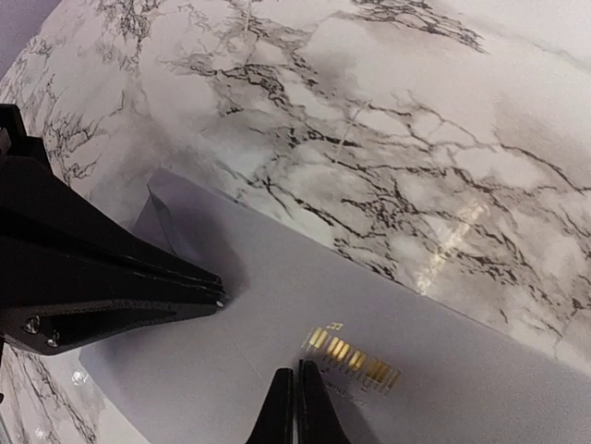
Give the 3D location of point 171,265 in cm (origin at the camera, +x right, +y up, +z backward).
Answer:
(-3.6, -1.4, -9.3)

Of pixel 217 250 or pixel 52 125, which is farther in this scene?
pixel 52 125

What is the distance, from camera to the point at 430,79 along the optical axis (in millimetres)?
110

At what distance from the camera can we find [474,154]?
98 mm

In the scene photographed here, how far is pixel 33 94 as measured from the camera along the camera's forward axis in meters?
0.24

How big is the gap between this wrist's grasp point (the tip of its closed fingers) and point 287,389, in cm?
1.9

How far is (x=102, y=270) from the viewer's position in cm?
7.6

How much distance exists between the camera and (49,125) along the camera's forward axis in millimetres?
199

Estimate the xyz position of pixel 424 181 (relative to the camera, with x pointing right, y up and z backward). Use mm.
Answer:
(47, 13, -102)

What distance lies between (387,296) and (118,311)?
0.09 m

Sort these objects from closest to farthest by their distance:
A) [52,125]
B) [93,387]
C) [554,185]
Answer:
[554,185]
[93,387]
[52,125]

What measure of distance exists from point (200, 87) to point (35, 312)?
0.411 feet

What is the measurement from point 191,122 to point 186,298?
86 mm

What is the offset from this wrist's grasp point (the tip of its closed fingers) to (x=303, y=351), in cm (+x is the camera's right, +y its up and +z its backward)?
(0.4, 0.8, -0.6)

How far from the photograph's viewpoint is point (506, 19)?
10.5 cm

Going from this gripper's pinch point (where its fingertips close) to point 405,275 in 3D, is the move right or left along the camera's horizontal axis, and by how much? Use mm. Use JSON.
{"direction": "right", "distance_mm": 37}

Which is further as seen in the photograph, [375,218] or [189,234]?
[189,234]

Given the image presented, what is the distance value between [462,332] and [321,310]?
0.153 ft

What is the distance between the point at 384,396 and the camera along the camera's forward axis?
0.09 m

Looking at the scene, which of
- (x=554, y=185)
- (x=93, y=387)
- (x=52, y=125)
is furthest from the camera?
(x=52, y=125)

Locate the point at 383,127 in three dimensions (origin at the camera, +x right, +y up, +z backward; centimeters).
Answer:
(3.6, 3.4, -11.1)

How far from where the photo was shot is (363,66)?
12.1cm

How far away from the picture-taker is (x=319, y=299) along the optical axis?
10.3 cm

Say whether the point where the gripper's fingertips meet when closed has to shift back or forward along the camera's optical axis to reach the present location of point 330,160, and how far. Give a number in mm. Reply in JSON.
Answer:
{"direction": "forward", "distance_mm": 21}

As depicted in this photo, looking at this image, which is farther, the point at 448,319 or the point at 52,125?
the point at 52,125

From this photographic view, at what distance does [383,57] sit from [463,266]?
3.52 inches

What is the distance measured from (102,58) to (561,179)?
287mm
